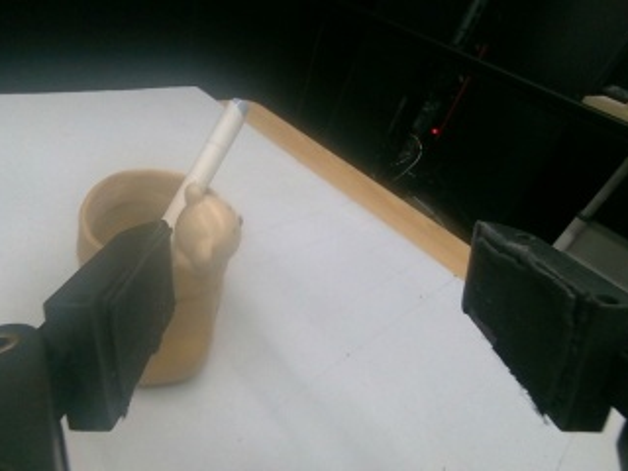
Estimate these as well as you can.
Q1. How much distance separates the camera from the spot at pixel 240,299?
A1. approximately 10.8 inches

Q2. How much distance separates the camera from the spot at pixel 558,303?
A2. approximately 2.9 inches

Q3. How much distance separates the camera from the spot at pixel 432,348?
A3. approximately 11.5 inches

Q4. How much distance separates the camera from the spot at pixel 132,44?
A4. approximately 41.4 inches

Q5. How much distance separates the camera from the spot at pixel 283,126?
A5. approximately 22.6 inches

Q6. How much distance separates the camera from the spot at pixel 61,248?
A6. approximately 10.2 inches

